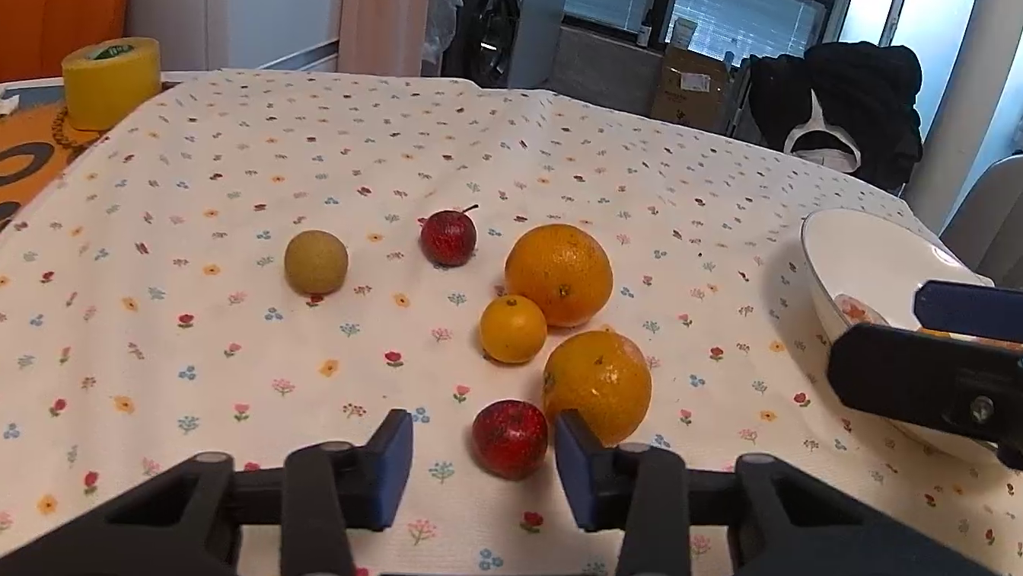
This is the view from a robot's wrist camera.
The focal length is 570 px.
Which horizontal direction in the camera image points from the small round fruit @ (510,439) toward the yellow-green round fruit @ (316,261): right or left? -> Left
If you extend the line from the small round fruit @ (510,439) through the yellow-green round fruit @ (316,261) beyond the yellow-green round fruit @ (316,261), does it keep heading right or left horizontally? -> Left
